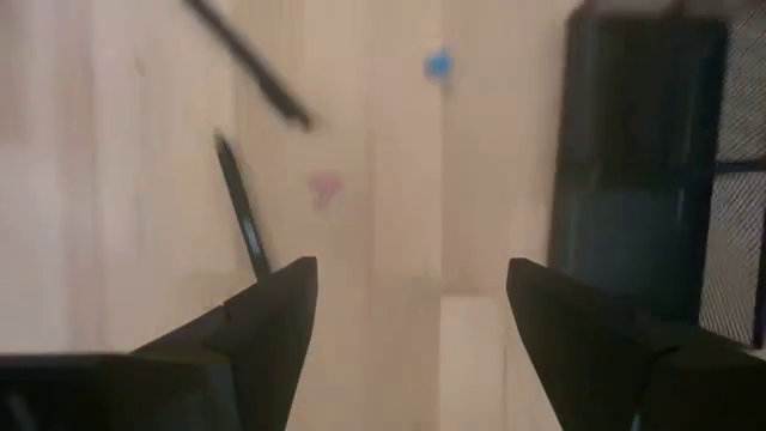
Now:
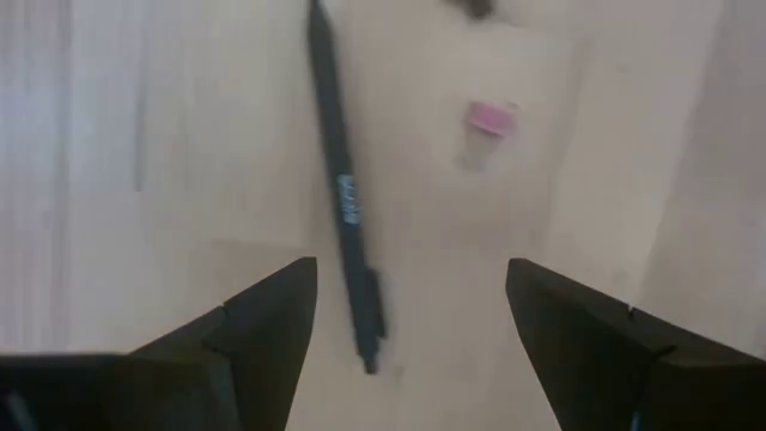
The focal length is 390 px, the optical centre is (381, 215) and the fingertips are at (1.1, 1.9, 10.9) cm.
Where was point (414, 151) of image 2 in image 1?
[288, 206]
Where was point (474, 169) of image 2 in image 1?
[324, 213]
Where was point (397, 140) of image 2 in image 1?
[277, 202]
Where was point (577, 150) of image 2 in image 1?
[381, 194]
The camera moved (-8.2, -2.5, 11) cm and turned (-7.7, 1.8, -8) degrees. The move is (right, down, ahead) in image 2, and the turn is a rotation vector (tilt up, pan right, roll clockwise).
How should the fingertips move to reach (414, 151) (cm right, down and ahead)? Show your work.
Match in image 1: (288, 206)
Lens distortion: small
Corrected for the turn = (288, 206) rotated by (7.7, -1.8, 8) degrees = (279, 139)
Disparity in x = 279 - 414 = -135 px
Pixels from centre = 279 - 381 = -102 px
Depth = (focal length × move right - pixels from centre × move ahead) / disparity = (390 × (-8.2) - (-102) × 11) / (-135) = (-3198 - (-1122)) / (-135) = -2076 / (-135) = 15.4 cm
Right of the camera = (x - centre x) × depth / focal length = (414 - 381) × 15.4 / 390 = 1.3 cm
Down from the camera = (y - centre y) × depth / focal length = (151 - 215) × 15.4 / 390 = -2.5 cm
From the fingertips = (right, down, depth) - fingertips = (1.3, -2.5, 15.4) - (1.1, 1.9, 10.9) = (0.2, -4.4, 4.5) cm
Is that point where the fingertips would close? no
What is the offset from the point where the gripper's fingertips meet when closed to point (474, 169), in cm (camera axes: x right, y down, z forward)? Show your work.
Match in image 1: (324, 213)
Lens distortion: small
Corrected for the turn = (324, 213) rotated by (7.7, -1.8, 8) degrees = (315, 151)
Disparity in x = 315 - 474 = -159 px
Pixels from centre = 315 - 381 = -66 px
Depth = (focal length × move right - pixels from centre × move ahead) / disparity = (390 × (-8.2) - (-66) × 11) / (-159) = (-3198 - (-726)) / (-159) = -2472 / (-159) = 15.5 cm
Right of the camera = (x - centre x) × depth / focal length = (474 - 381) × 15.5 / 390 = 3.7 cm
Down from the camera = (y - centre y) × depth / focal length = (169 - 215) × 15.5 / 390 = -1.8 cm
From the fingertips = (right, down, depth) - fingertips = (3.7, -1.8, 15.5) - (1.1, 1.9, 10.9) = (2.6, -3.7, 4.6) cm
Is that point where the fingertips would close? no
